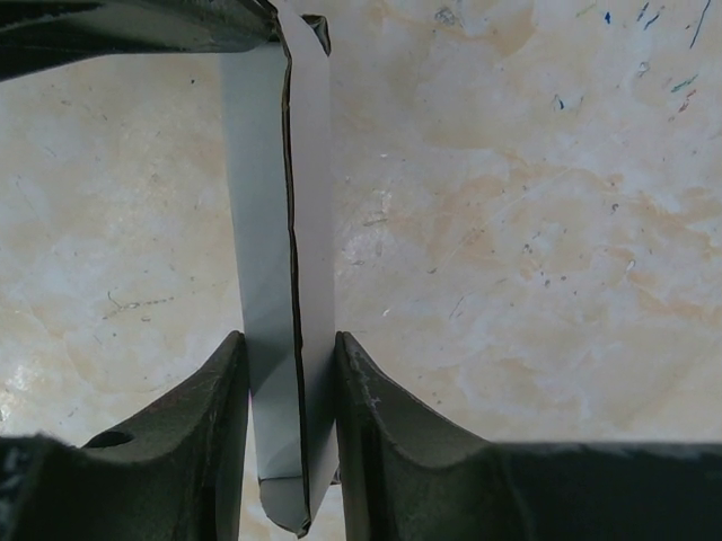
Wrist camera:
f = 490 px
Estimate how far from the lens point <109, 210> is. A rough figure will do.
It's roughly 19 cm from the lens.

Tell me how far into the scene point <522, 32> sits, measured from the camera. A rough figure will do.
It's roughly 19 cm from the lens.

Tell me the distance between point <522, 32> and point <59, 360>. A rough figure will do.
I get 24 cm.

Measured from the camera, is point <59, 360> farther than point <293, 186>?
yes

Of the two, point <705, 186> and point <244, 303>, which is closest to the camera?
Point <244, 303> is closer to the camera.

what depth is point <551, 393> at
A rough figure will do.
Close to 25 cm.

how far is point <705, 186> from point <244, 303> in real life
A rough figure will do.
That's roughly 21 cm.

